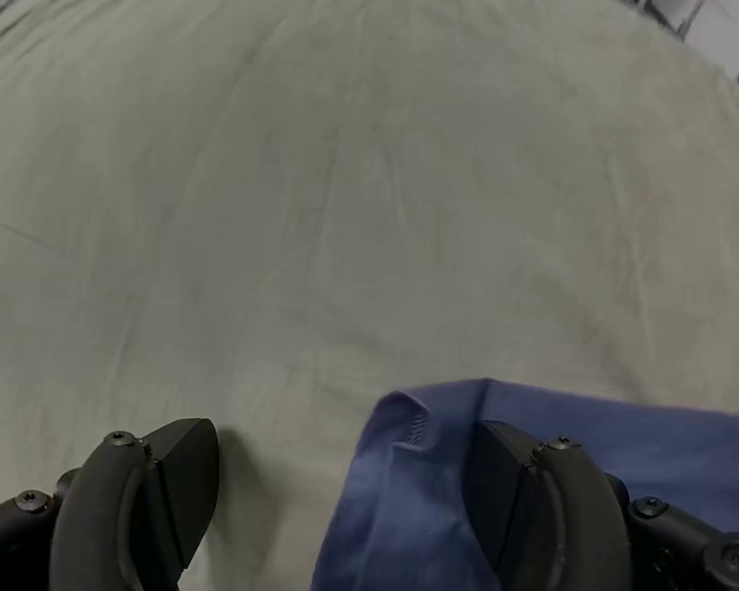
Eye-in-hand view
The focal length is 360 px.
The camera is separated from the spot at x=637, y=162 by 18.2 cm.
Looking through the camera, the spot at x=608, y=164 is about 17.4 cm away.
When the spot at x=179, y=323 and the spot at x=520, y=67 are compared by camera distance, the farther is the spot at x=520, y=67.
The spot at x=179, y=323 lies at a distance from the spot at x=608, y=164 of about 23.6 cm.
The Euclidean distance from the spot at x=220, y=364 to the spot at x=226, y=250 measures 4.3 cm.
